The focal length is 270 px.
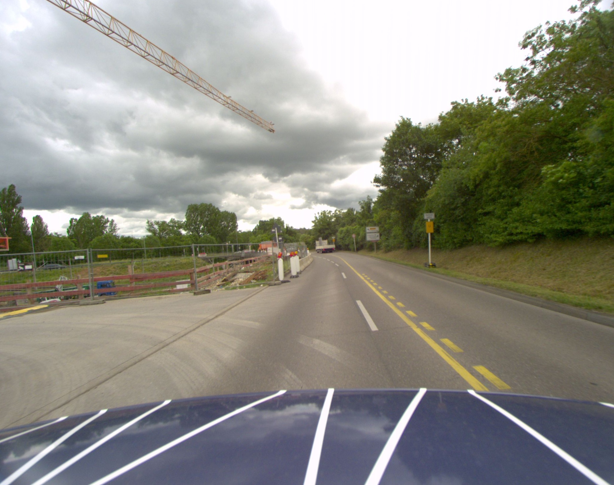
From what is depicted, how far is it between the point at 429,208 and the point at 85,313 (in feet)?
60.0

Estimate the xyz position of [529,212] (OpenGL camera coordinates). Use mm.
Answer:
(8299, 1123, -9369)

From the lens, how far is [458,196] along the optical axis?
1319 centimetres

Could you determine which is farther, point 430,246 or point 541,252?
point 430,246

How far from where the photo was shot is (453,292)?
27.4ft

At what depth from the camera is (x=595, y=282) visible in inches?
238

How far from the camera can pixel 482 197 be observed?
1203 cm

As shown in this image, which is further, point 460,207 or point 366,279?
point 460,207

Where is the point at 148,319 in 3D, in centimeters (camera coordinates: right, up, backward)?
(-432, -215, -794)

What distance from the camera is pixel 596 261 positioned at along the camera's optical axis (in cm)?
658

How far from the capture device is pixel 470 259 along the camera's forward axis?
500 inches

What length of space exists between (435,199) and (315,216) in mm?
61272

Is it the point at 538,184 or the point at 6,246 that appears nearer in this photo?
the point at 538,184

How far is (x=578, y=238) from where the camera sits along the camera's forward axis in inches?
306

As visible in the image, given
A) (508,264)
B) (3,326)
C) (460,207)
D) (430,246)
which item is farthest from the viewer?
(430,246)

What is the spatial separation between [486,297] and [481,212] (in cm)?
554

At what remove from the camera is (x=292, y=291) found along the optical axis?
1152 cm

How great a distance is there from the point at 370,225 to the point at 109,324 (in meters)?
36.1

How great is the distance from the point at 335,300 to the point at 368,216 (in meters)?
36.6

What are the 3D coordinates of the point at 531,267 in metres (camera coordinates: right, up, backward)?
(7.69, -0.84, -8.55)

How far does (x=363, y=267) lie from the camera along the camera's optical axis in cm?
1923

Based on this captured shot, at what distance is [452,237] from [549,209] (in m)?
6.76

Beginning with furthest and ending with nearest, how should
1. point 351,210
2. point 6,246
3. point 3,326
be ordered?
point 351,210 > point 6,246 > point 3,326
